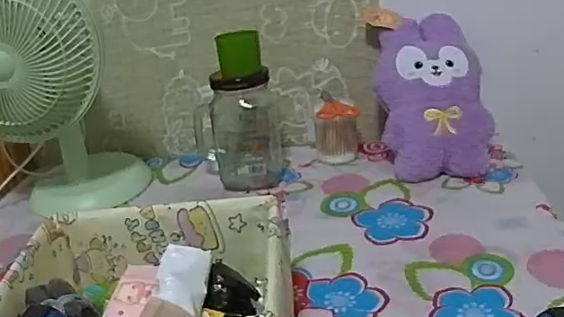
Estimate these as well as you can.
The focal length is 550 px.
Looking at this image, is the purple plush toy too wide for a gripper whose fingers open to 7 cm? Answer yes or no.

Yes

The purple plush toy is the target. Which way does the green cap at column 240, row 59 have to move in the image to reach it, right or left?

Right

